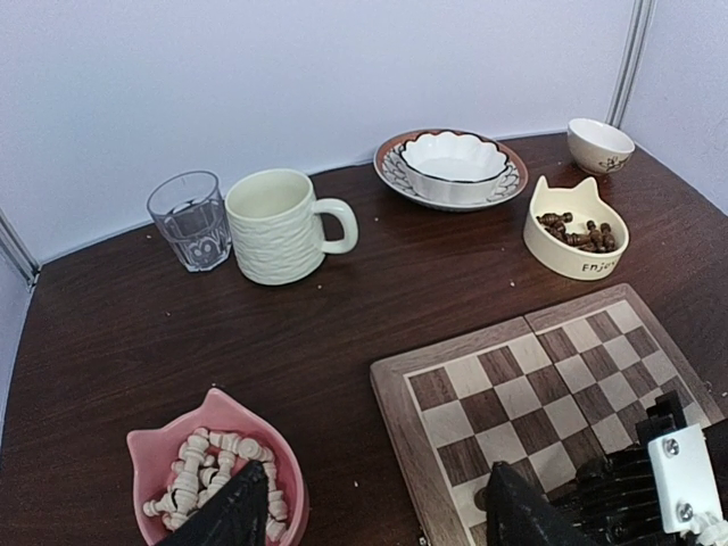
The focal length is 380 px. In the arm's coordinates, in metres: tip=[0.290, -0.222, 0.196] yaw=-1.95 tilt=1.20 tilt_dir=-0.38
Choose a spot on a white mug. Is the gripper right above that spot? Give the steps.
White mug: at (279, 230)
Going straight down, the gripper lands: below the picture
Error right in the picture ≈ -0.092 m
Error up in the picture ≈ 0.249 m
Picture right, in the arm's axes = (cos(yaw), sin(yaw)) = (cos(-1.95), sin(-1.95)) = (-0.370, -0.929)
Picture up, in the arm's axes = (-sin(yaw), cos(yaw)) = (0.929, -0.370)
Move = error right * picture right + error up * picture up = -0.092 * (-0.370, -0.929) + 0.249 * (0.929, -0.370) = (0.265, -0.007) m
New position = tip + move = (0.290, -0.222) + (0.265, -0.007) = (0.555, -0.229) m
Distance to move = sqrt(0.265^2 + (-0.007)^2) = 0.265 m
Lined up (within 0.02 m)? 0.265 >= 0.02, so no
